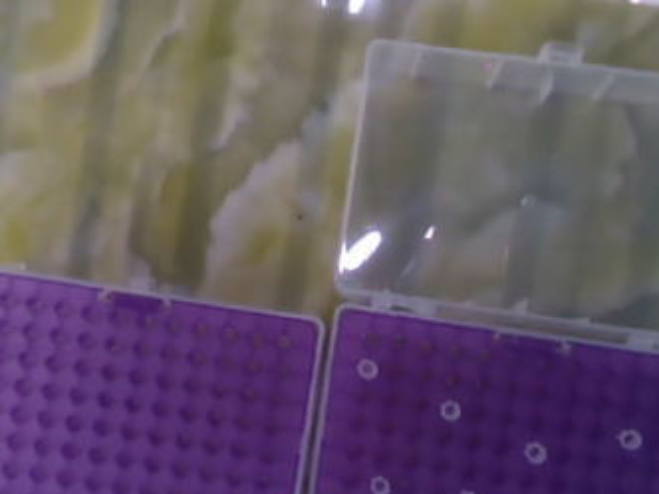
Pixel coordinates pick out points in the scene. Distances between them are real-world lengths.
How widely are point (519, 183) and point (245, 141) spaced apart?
0.325ft

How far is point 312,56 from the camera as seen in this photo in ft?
1.064

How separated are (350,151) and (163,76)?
0.073 meters

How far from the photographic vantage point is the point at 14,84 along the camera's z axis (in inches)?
12.79

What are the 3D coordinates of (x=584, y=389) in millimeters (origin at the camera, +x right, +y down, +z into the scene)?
(77, 44, 277)

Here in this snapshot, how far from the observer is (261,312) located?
0.923 ft

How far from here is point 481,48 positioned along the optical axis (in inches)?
12.75

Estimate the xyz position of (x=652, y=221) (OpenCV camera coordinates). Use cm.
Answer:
(11.3, -0.9, 32.3)

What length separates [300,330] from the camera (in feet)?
0.922

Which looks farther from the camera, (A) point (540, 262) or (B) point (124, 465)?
(A) point (540, 262)

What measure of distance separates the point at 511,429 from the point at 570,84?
12.5 centimetres

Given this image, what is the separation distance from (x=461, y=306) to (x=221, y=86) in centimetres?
11.8

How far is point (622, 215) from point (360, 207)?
0.301ft

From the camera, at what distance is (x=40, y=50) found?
32.5 centimetres

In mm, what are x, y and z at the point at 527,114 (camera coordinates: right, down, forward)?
(70, -47, 323)

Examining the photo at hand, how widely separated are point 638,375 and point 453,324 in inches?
2.24

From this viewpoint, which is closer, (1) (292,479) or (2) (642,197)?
(1) (292,479)

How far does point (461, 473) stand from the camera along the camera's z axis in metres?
0.276

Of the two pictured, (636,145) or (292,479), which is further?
(636,145)

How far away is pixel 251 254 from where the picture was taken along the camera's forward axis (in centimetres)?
32.5

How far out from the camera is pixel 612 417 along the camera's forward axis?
0.277 meters
